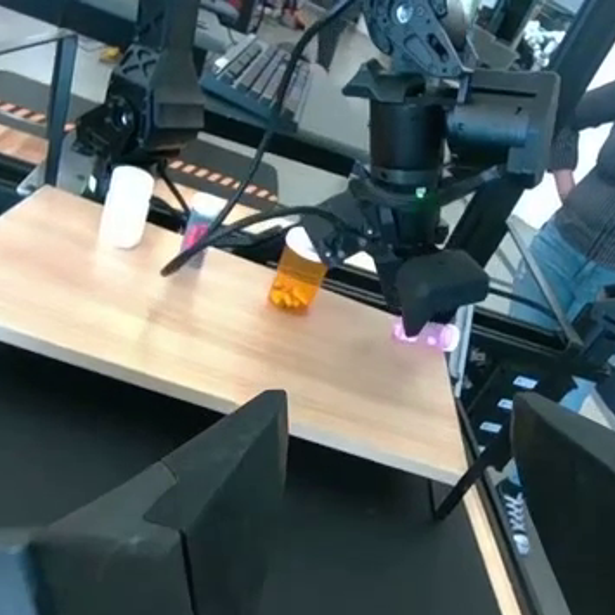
Distance, please: fingertips to the pink white-capped bottle at pixel <440, 336>. In millimetres, please. No need to be exact. Say it as you would aloud.
Answer: four hundred forty millimetres
